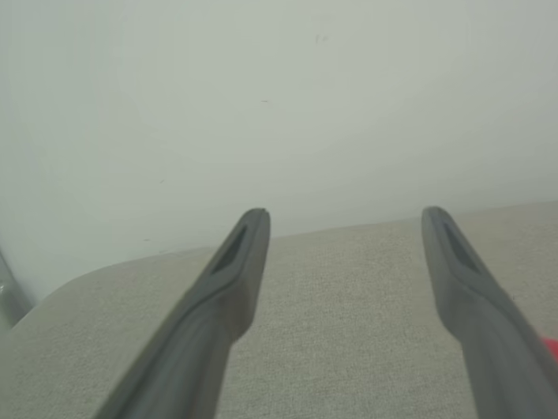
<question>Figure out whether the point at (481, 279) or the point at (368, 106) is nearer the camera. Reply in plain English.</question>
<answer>Should be the point at (481, 279).</answer>
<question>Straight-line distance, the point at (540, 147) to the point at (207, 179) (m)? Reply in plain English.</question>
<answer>That's roughly 0.624 m.</answer>
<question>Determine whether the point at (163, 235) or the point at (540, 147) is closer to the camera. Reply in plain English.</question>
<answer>That's the point at (540, 147).</answer>
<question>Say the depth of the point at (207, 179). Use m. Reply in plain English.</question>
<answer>Roughly 0.736 m from the viewpoint.</answer>
